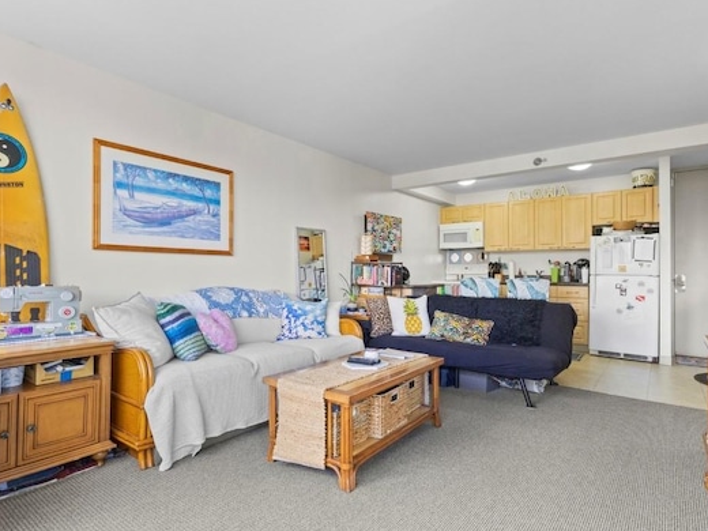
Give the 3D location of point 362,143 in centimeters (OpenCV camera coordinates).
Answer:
(10, -127, 443)

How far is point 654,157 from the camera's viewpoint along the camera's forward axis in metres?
4.24

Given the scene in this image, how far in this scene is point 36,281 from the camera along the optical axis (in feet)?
8.61

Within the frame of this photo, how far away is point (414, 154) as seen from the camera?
4.81m

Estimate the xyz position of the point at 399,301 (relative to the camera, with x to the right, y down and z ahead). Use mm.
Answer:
(465, 363, 4281)

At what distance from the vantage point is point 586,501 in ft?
6.28

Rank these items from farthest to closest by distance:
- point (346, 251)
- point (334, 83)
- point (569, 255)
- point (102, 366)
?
1. point (569, 255)
2. point (346, 251)
3. point (334, 83)
4. point (102, 366)

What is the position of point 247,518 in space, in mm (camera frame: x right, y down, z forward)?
(-454, 1079, 1851)

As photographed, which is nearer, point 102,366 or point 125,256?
point 102,366

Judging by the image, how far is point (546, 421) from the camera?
295 centimetres

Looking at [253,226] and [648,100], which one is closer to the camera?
[648,100]

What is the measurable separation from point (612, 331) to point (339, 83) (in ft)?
14.5

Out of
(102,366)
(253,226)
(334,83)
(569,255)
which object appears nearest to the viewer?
(102,366)

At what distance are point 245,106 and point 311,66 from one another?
37.9 inches

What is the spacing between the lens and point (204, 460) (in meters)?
2.42

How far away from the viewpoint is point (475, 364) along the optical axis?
3.48 metres

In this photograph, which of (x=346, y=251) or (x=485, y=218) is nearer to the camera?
(x=346, y=251)

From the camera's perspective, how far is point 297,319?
3.68 metres

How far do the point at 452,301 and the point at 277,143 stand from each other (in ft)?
7.75

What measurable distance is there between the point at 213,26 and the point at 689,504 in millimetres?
3338

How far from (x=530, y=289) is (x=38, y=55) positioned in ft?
14.3

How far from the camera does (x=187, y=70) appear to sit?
290cm

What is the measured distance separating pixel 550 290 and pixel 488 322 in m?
2.35
